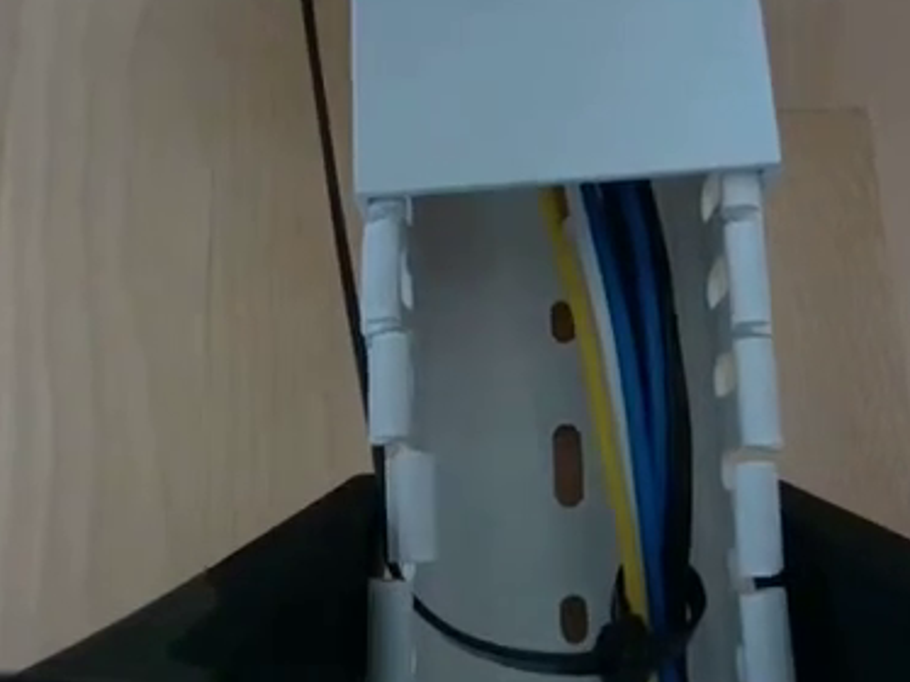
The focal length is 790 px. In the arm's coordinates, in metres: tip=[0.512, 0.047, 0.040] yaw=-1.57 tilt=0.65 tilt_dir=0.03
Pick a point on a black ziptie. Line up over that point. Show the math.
Black ziptie: pixel (631, 651)
Spot straight below the gripper: (569, 528)
Error right in the image ≈ 0.007 m
Error up in the image ≈ -0.019 m
Image right, in the arm's axes = (cos(yaw), sin(yaw)) = (cos(-1.57), sin(-1.57)) = (0.001, -1.000)
Image up, in the arm's axes = (-sin(yaw), cos(yaw)) = (1.000, 0.001)
Move = error right × image right + error up × image up = 0.007 × (0.001, -1.000) + (-0.019) × (1.000, 0.001) = (-0.019, -0.007) m
New position = tip + move = (0.512, 0.047) + (-0.019, -0.007) = (0.493, 0.040) m
Distance to move = √((-0.019)² + (-0.007)²) = 0.02025 m
Already lined up (within 0.02 m)? 0.02025 ≥ 0.02, so no
